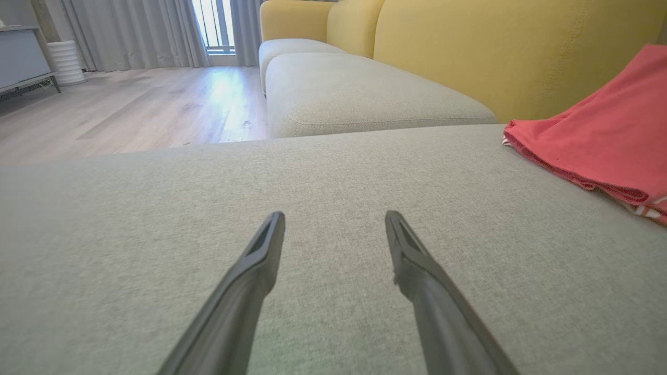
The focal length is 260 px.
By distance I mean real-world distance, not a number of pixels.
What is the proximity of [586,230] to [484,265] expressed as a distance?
106 millimetres

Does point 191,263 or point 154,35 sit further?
point 154,35

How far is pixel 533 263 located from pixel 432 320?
0.14 meters

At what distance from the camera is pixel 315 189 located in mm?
219

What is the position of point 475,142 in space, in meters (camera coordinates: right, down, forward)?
(0.183, -0.072, 0.325)

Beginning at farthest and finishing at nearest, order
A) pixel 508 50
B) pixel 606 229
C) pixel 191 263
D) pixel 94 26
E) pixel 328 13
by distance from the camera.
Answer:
pixel 94 26
pixel 328 13
pixel 508 50
pixel 606 229
pixel 191 263

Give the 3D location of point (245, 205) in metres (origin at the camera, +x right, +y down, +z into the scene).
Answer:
(-0.069, 0.006, 0.200)

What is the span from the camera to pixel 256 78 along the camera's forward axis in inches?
100.95

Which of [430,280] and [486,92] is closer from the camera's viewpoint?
[430,280]

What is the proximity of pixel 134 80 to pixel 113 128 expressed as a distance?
1.47m

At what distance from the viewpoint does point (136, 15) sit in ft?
8.81

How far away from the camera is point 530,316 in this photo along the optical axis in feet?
0.44

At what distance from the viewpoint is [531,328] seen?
0.423ft

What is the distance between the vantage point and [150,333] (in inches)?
4.74

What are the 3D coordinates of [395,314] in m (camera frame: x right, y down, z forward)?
(0.032, 0.061, 0.133)

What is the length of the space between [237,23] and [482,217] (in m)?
3.67

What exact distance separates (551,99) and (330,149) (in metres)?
0.61

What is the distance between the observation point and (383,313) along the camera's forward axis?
5.23 inches

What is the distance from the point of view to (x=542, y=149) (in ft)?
0.89

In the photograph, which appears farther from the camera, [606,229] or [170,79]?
[170,79]

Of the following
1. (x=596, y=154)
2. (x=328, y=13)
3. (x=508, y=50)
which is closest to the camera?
(x=596, y=154)

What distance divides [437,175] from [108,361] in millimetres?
261

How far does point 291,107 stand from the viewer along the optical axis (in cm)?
58.7
